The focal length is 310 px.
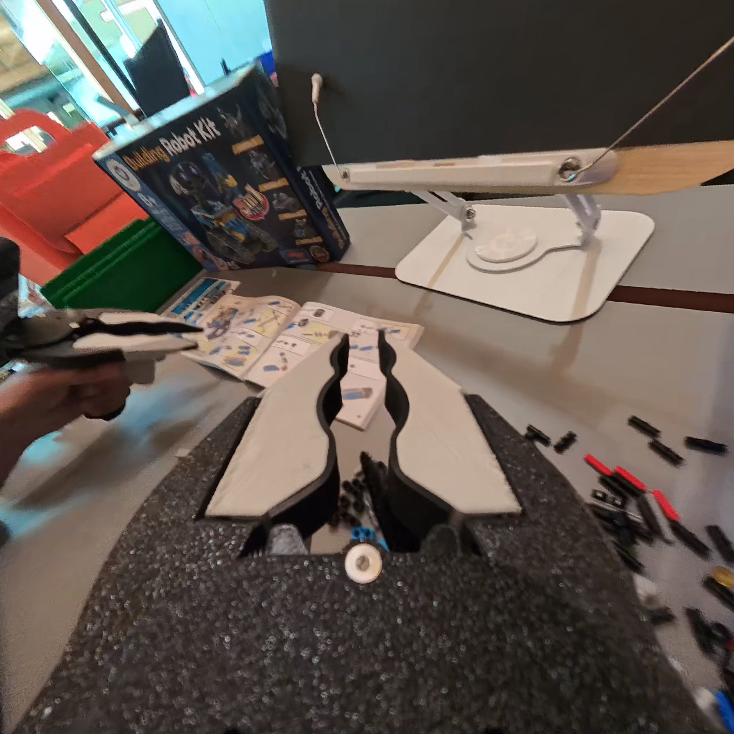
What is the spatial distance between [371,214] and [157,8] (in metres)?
6.065

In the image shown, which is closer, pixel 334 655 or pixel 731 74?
pixel 334 655

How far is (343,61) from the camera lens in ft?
0.827

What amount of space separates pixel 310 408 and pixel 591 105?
208 millimetres

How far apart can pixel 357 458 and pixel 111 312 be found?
321mm

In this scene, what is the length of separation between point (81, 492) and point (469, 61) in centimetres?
53.3

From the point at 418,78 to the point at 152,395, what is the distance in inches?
17.97

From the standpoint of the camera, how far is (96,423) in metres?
0.426

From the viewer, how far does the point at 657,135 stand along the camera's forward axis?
0.480 feet

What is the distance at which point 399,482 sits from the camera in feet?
0.232

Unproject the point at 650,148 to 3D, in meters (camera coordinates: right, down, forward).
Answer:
(0.138, -0.107, 0.150)

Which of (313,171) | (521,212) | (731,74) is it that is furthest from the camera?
(313,171)

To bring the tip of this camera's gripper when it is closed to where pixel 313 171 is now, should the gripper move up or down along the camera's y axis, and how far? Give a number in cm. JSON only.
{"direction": "up", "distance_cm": 24.0}

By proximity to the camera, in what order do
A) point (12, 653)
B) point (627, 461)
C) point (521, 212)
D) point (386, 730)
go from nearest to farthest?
point (386, 730) < point (627, 461) < point (12, 653) < point (521, 212)

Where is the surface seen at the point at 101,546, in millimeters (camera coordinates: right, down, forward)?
(-252, 170, 292)

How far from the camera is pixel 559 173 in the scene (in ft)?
0.545

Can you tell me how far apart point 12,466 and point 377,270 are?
47.3 cm

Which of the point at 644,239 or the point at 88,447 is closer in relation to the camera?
the point at 644,239

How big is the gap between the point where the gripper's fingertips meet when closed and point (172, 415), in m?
0.336

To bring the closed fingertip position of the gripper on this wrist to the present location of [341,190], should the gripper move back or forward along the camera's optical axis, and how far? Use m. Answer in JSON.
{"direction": "forward", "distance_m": 0.609}

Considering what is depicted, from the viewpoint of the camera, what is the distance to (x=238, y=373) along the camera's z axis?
14.65 inches

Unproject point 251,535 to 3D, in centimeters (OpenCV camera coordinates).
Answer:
(-2.2, 3.3, 6.0)

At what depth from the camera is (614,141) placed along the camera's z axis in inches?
6.20

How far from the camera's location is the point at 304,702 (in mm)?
38

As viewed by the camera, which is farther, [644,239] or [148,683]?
[644,239]

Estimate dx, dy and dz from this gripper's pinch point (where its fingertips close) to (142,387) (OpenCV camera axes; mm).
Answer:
(-323, 45, 292)

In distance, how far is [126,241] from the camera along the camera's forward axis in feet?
2.268
